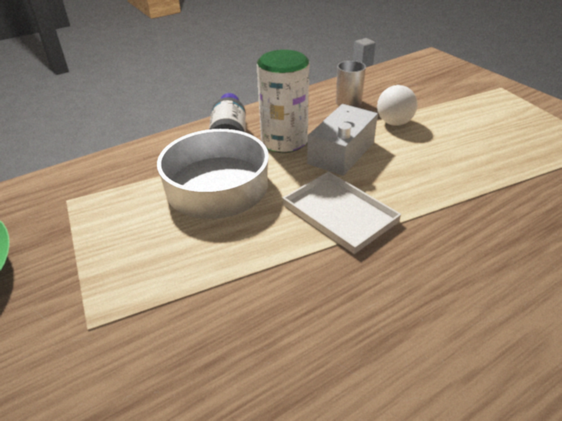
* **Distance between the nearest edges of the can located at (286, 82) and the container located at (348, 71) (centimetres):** 10
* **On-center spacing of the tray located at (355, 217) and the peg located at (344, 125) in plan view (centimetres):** 10
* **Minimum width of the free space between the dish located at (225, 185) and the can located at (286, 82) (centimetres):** 3
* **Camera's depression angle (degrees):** 40
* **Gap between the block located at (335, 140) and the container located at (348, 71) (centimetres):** 8
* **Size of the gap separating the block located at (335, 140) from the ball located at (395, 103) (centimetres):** 4
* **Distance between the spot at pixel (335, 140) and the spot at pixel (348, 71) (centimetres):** 21
